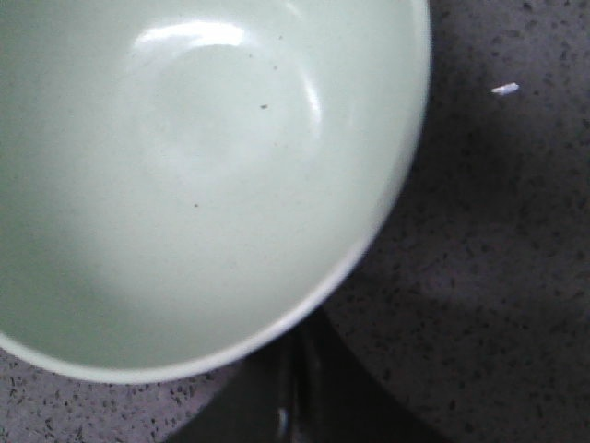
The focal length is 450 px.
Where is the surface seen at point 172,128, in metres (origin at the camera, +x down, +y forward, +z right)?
(-0.026, 0.146, -0.038)

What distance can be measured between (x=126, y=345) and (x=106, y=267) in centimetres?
3.5

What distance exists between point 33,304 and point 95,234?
30 millimetres

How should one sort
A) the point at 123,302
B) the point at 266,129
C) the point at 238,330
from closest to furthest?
1. the point at 238,330
2. the point at 123,302
3. the point at 266,129

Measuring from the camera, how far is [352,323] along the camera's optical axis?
140mm

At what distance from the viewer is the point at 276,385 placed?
0.08 meters

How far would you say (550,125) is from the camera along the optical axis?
13.1 cm

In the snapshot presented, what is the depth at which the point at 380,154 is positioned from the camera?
0.10m

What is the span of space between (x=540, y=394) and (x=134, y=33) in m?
0.16

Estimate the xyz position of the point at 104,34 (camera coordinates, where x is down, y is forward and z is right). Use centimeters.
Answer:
(-5.5, 14.4, -5.9)

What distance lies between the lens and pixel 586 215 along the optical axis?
12.8 cm

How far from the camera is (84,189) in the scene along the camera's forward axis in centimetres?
14.0

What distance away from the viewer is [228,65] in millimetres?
144

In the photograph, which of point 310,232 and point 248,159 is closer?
point 310,232

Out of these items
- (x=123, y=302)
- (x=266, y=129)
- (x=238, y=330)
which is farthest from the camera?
(x=266, y=129)

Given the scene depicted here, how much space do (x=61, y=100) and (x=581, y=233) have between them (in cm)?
15.8

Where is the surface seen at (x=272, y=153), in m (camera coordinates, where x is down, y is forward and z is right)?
(-0.018, 0.139, -0.006)

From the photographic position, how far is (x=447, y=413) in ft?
0.43

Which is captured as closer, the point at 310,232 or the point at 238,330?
the point at 238,330

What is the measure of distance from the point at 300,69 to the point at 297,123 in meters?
0.02

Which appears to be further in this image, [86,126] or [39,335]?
[86,126]

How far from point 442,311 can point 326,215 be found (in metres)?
0.05

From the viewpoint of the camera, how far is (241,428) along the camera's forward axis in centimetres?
6.4
